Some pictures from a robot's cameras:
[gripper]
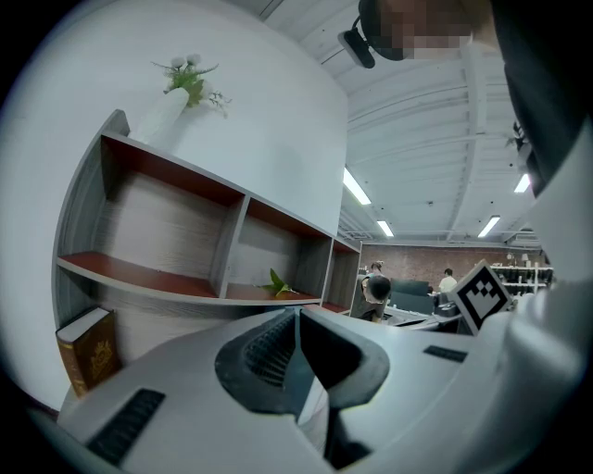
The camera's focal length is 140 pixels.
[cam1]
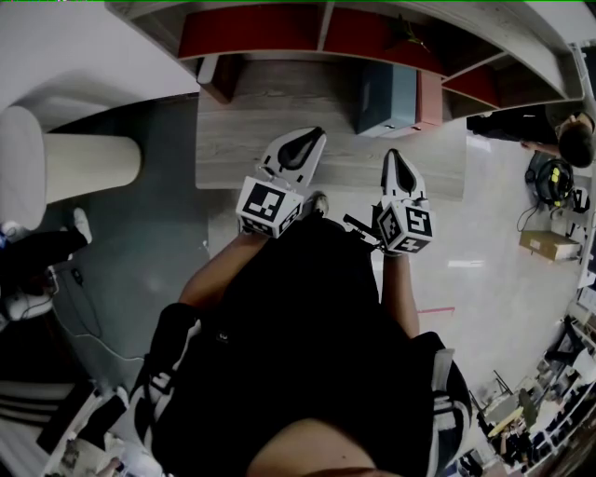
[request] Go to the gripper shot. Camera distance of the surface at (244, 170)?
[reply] 39.1 cm
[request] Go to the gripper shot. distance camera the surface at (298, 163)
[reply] 54.0 cm
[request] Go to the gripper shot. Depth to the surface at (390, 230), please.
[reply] 333.7 cm
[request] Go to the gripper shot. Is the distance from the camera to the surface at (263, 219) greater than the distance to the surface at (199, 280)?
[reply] yes
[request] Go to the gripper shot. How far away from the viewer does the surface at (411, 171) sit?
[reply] 170.3 cm
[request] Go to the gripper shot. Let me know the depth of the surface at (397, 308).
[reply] 171.1 cm
